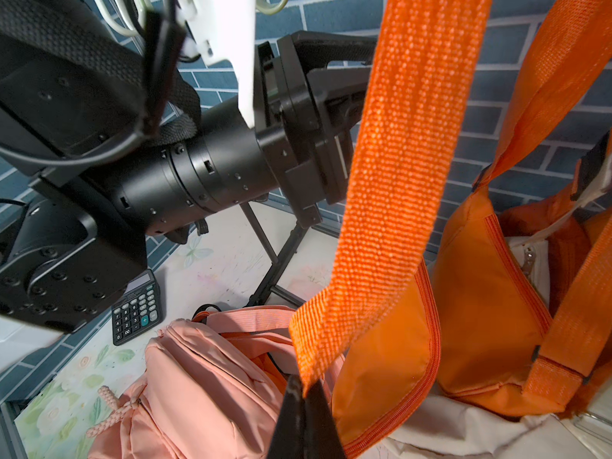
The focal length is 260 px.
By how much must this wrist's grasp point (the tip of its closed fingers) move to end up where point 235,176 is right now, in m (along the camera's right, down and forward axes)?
(-0.036, -0.080, 0.047)

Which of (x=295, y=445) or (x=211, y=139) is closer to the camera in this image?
(x=295, y=445)

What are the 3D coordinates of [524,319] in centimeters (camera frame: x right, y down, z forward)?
(26.7, 10.3, 32.3)

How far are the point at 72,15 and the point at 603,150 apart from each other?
36.8 cm

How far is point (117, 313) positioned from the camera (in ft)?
1.965

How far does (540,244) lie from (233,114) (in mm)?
365

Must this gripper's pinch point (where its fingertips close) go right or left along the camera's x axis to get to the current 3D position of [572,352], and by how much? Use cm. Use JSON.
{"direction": "right", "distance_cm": 18.6}

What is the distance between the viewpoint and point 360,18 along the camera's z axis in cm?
34.7

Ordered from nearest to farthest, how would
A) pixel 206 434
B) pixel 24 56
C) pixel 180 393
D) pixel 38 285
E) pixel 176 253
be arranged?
pixel 24 56
pixel 38 285
pixel 206 434
pixel 180 393
pixel 176 253

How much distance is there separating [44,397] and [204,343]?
457mm

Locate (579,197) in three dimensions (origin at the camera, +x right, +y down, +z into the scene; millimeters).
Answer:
(254, -28, 250)

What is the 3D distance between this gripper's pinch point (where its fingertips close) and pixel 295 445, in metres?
0.031

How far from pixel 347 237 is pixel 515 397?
276 mm

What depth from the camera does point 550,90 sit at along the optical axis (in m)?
0.193

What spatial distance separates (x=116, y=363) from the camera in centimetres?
54.6

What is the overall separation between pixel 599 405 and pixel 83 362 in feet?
2.720

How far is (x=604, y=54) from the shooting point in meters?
0.166

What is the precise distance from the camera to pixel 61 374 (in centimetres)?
55.6

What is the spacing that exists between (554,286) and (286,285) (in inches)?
17.24

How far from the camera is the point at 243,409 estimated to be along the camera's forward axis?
1.093 ft

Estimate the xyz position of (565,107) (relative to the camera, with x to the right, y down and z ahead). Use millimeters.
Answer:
(190, -84, 198)

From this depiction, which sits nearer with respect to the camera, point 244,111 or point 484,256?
point 244,111

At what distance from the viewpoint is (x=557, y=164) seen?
1.137 ft

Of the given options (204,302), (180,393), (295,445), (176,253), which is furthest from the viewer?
(176,253)

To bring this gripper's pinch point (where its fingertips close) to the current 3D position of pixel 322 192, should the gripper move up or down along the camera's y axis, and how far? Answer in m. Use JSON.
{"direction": "up", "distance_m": 0.073}

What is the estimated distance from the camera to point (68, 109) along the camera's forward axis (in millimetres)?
103

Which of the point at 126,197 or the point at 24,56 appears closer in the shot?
the point at 24,56
